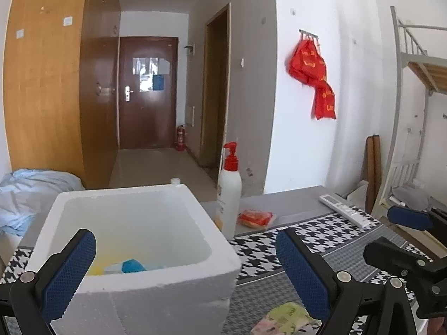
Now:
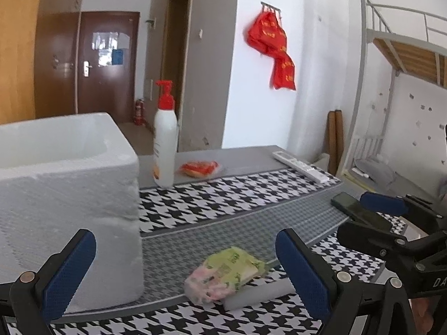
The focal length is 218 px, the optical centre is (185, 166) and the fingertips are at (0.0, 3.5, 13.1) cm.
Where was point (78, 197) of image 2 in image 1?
[193, 294]
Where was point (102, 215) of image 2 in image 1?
[207, 301]
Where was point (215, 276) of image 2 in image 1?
[275, 327]
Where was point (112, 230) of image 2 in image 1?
[212, 308]
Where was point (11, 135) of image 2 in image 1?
[90, 203]
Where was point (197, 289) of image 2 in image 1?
out of view
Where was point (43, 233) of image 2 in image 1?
[156, 318]
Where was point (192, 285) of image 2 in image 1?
[257, 334]
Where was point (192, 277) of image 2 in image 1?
[256, 327]
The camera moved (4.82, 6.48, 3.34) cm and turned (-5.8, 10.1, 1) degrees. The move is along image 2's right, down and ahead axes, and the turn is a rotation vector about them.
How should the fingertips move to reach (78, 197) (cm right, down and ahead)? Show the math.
In image 1: (193, 294)
Lens distortion: too large to triangulate
Depth ~ 12.4 cm
Right of the camera ~ -6.7 cm
Down from the camera ~ 1.9 cm
Offset = (right, down, depth) - fingertips = (-6.7, 1.9, 12.4) - (0.0, 3.5, 13.1) = (-6.7, -1.6, -0.7) cm
Between the fingers? no
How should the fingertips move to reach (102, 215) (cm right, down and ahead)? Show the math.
In image 1: (207, 301)
Lens distortion: too large to triangulate
Depth ~ 13.7 cm
Right of the camera ~ -5.6 cm
Down from the camera ~ 3.3 cm
Offset = (right, down, depth) - fingertips = (-5.6, 3.3, 13.7) - (0.0, 3.5, 13.1) = (-5.6, -0.2, 0.6) cm
Between the fingers? no
